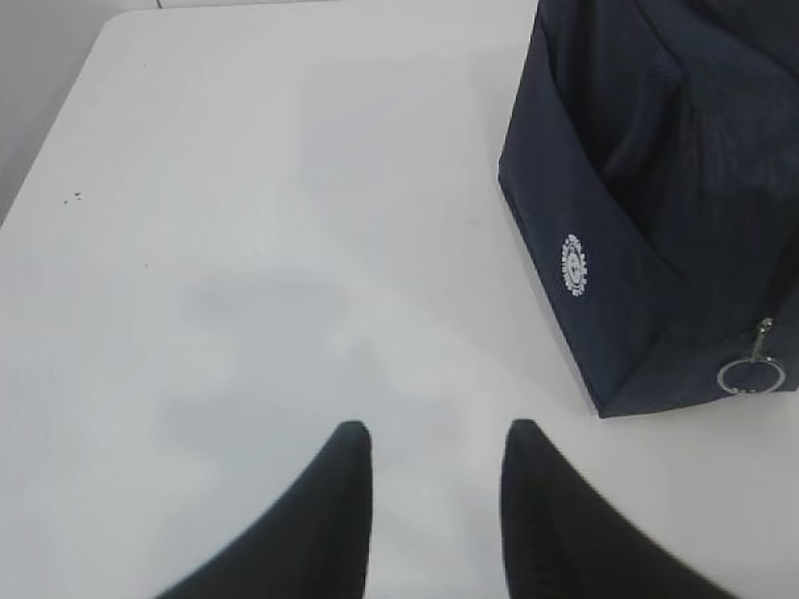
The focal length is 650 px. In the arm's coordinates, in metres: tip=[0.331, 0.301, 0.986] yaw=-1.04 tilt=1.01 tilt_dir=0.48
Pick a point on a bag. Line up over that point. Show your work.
Bag: pixel (688, 199)
Spot straight below the gripper: below the picture
Offset right in the picture ~ 0.099 m
Offset up in the picture ~ 0.132 m
Picture right, in the arm's axes = (cos(yaw), sin(yaw)) = (cos(-1.04), sin(-1.04)) = (0.506, -0.862)
Picture up, in the arm's axes = (-sin(yaw), cos(yaw)) = (0.862, 0.506)
Move = offset right * picture right + offset up * picture up = 0.099 * (0.506, -0.862) + 0.132 * (0.862, 0.506) = (0.164, -0.019) m
Target = tip + move = (0.331, 0.301) + (0.164, -0.019) = (0.495, 0.282) m
Distance to move = sqrt(0.164**2 + (-0.019)**2) = 0.165 m
Lined up before the move (within 0.02 m)? 0.165 >= 0.02, so no
